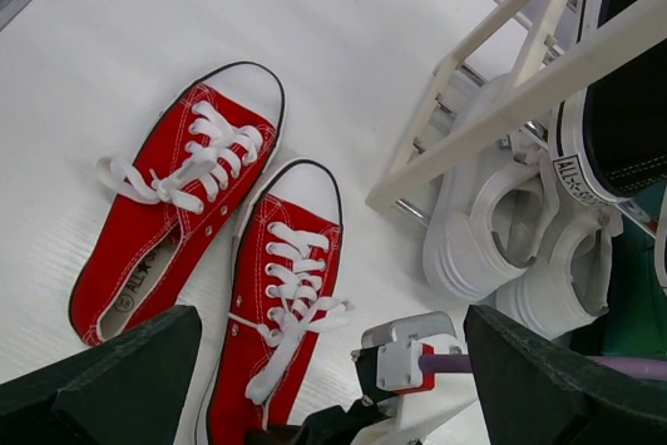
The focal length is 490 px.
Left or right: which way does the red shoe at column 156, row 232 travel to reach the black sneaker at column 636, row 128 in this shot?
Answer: right
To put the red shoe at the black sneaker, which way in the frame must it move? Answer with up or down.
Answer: up
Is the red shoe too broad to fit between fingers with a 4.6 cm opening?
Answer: yep
